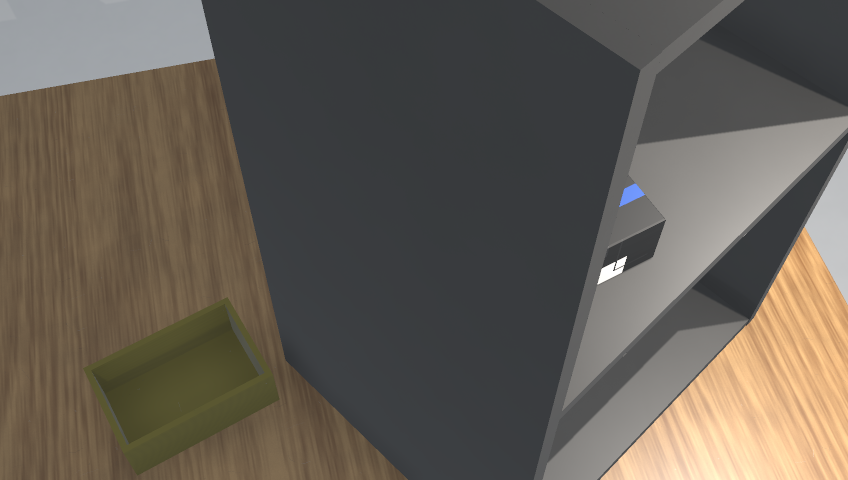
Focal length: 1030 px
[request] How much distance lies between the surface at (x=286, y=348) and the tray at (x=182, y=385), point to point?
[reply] 87 mm
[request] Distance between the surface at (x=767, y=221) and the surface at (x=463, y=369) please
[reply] 308 mm
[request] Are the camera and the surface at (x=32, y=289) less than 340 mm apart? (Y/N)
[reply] N
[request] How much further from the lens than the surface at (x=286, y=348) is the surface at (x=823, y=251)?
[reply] 1130 mm
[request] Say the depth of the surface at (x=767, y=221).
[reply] 730 mm
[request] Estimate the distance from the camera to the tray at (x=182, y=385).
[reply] 790 mm
